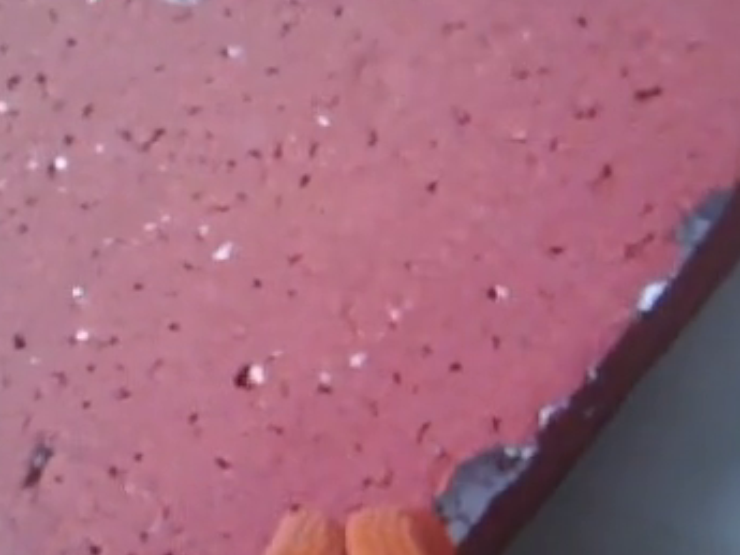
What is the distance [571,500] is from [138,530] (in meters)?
0.064

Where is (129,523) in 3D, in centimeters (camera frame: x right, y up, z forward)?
(-3.1, -3.2, 13.5)

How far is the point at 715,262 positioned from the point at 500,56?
0.129ft

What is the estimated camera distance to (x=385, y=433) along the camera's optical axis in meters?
0.128

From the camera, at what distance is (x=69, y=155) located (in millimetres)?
154

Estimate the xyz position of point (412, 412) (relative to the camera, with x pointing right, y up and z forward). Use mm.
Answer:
(5, -16, 128)

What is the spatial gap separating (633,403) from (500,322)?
39 millimetres

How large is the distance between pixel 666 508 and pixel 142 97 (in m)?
0.096

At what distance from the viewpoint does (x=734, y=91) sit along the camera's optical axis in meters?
0.128

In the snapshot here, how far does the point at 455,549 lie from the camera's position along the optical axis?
0.406ft

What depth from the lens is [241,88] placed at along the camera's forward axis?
0.149m

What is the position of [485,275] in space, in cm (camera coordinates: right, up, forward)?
(1.4, 0.0, 13.1)

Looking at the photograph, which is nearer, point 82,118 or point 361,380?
point 361,380

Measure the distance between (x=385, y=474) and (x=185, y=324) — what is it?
35mm

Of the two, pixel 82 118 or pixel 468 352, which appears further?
pixel 82 118

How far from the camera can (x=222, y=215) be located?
14.4cm

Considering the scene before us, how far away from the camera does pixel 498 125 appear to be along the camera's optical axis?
0.136 m

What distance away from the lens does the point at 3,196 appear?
0.156m

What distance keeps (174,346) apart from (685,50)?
0.075 m

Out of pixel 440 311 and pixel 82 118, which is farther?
pixel 82 118

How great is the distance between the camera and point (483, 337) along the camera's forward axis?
0.128 m
